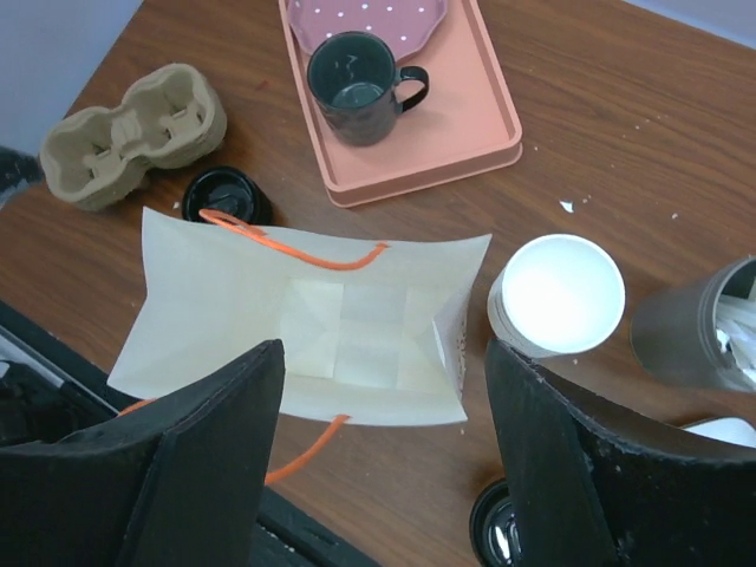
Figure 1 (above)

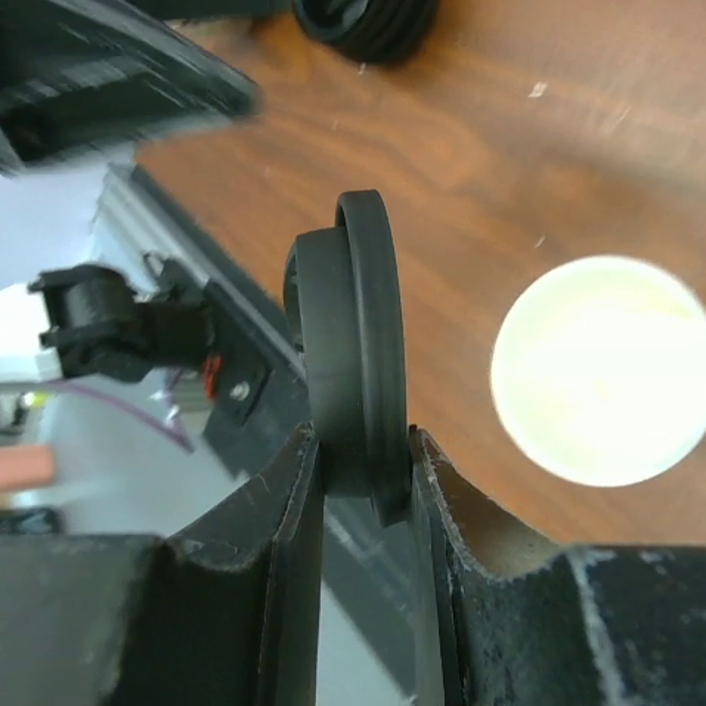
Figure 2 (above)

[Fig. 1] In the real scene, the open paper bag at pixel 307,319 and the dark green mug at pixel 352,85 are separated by 271 millimeters, point to point.
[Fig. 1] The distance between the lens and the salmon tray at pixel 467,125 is 536 millimeters.
